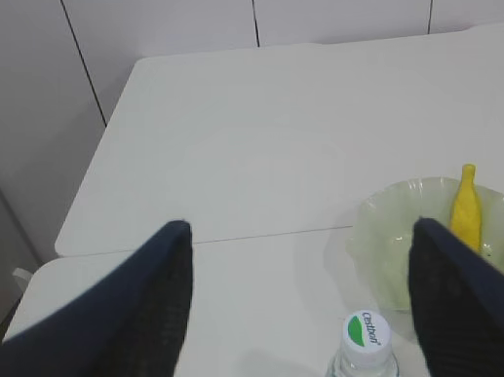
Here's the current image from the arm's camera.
How big a vertical shift, in the gripper frame, aims the gripper at the bottle cap at (367,333)? -> Relative to where the jaws point in the wrist view, the bottle cap at (367,333) is 0.158m down.
Distance from the jaw tips to the bottle cap at (367,333) along the approach axis? -> The fingertips would draw even with the bottle cap at (367,333) after a forward move of 0.137m.
